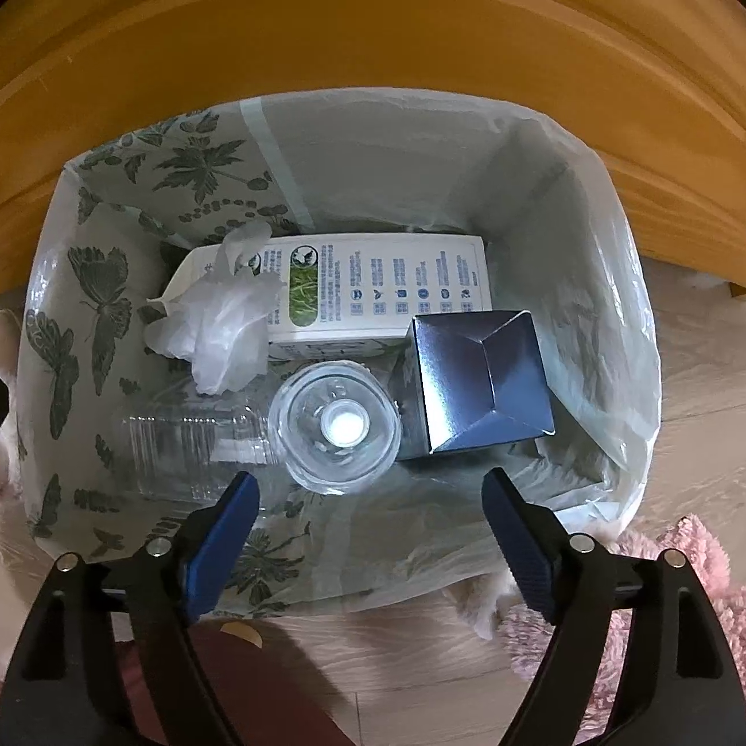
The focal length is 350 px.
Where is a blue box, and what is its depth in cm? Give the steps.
Location: (484, 379)
Opposite edges: (459, 312), (477, 449)
Apparent span = √((477 - 459)² + (449 - 312)²) = 138 px
Real span ≈ 6.1 cm
Distance = focal length × real span / apparent span = 350 × 6.1 / 138 = 15.5 cm
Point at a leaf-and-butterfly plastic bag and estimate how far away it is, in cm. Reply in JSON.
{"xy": [432, 132], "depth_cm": 12.4}
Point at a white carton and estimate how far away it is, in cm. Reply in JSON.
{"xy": [380, 287], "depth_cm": 20.2}
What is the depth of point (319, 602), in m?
0.11
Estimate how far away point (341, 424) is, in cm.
20.8
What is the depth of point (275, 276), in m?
0.20
